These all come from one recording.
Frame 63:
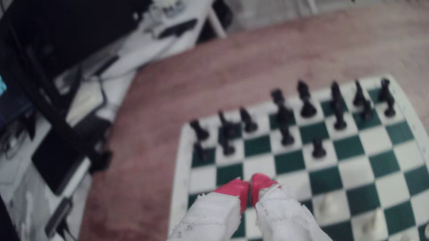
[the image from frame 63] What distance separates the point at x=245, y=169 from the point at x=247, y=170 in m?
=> 0.004 m
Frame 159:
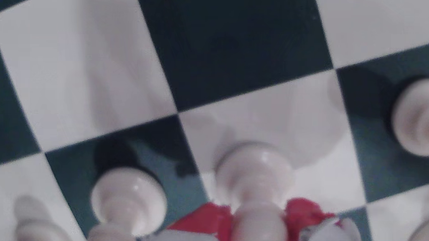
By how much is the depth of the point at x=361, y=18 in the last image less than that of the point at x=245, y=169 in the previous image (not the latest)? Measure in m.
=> 0.198 m
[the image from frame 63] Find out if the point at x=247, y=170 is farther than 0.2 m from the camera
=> yes
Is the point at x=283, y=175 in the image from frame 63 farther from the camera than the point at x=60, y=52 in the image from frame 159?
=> yes
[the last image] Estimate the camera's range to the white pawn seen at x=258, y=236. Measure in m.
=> 0.100 m
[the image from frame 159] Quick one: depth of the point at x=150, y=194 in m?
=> 0.121 m
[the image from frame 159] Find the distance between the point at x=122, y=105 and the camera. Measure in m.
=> 0.119 m
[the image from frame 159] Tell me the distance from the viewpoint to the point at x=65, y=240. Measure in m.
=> 0.132 m
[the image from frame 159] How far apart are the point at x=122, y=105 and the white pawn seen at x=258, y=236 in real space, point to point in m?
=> 0.044 m
